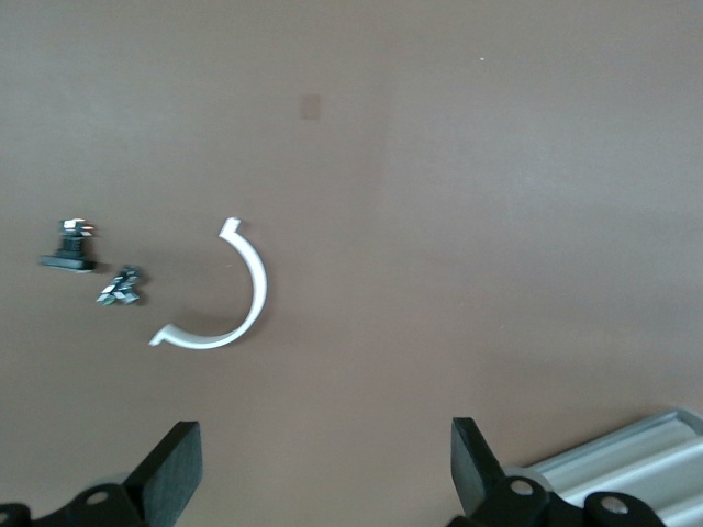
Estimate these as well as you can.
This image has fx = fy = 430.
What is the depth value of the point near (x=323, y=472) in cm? 60 centimetres
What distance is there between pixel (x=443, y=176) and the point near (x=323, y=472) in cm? 44 centimetres
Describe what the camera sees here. A white curved strip lies on a plain greyish-brown surface, with two small dark, shiny pieces to its left. Two black gripper fingers reach in from the bottom edge, and a ridged, light grey object is partly visible in the lower right corner.
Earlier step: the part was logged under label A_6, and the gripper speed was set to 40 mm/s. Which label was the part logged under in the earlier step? The part was logged under label A_6.
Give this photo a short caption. Gripper above a curved strip and small parts
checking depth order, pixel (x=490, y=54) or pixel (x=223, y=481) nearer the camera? Pixel (x=490, y=54)
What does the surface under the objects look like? It is a plain, smooth, greyish-brown surface with a slight sheen.
